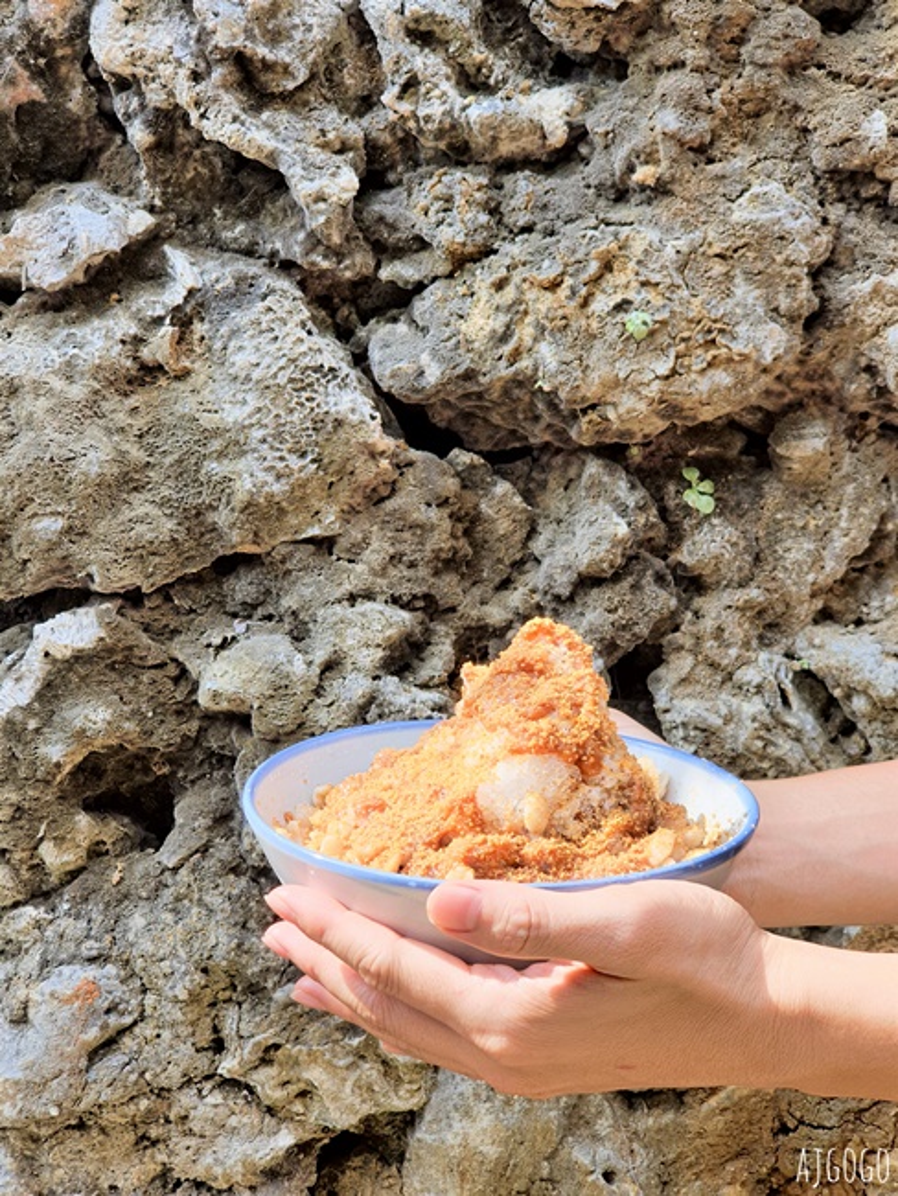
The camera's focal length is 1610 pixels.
Estimate the real-world distance between the dessert in bowl @ (494, 797) and the point at (871, 335). Answer in centimetres. Tell me briefly.
=> Around 25.0 centimetres, point to point.
Check: the coral limestone rock @ (580, 343) nearer than 32 centimetres to camera? Yes or no?
=> No
Give me the depth of the dessert in bowl @ (494, 797). Answer in centimetres. Tell me briefly.
=> I'd estimate 49.5 centimetres.
If I'm looking through this camera, how far away is the point at (238, 735)? Answer in centimetres. Tell me briefly.
=> Its depth is about 63.1 centimetres.
